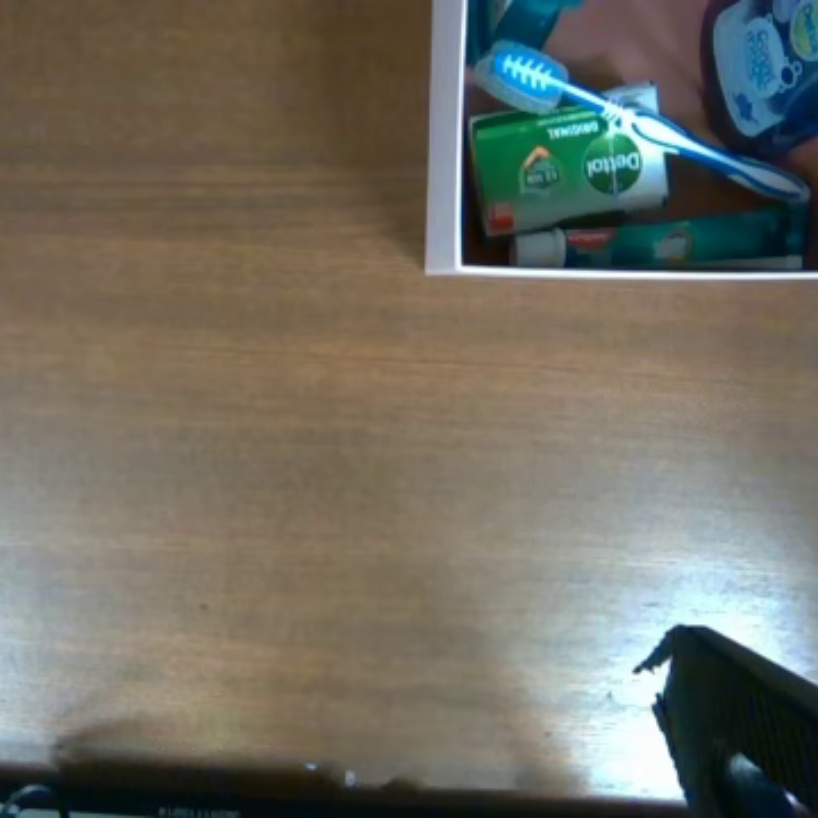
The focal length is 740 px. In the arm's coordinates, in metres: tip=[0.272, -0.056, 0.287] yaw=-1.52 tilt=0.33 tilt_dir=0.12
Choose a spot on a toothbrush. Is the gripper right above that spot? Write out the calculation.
Toothbrush: at (523, 78)
Where the gripper would land: (327, 399)
Gap right in the image: about 0.082 m
Gap up in the image: about 0.145 m
Image right, in the arm's axes = (cos(yaw), sin(yaw)) = (cos(-1.52), sin(-1.52)) = (0.051, -0.999)
Image up, in the arm's axes = (-sin(yaw), cos(yaw)) = (0.999, 0.051)
Move = gap right * image right + gap up * image up = 0.082 * (0.051, -0.999) + 0.145 * (0.999, 0.051) = (0.149, -0.075) m
New position = tip + move = (0.272, -0.056) + (0.149, -0.075) = (0.421, -0.131) m
Length of the move = sqrt(0.149^2 + (-0.075)^2) = 0.167 m
Lined up (within 0.02 m)? 0.167 >= 0.02, so no
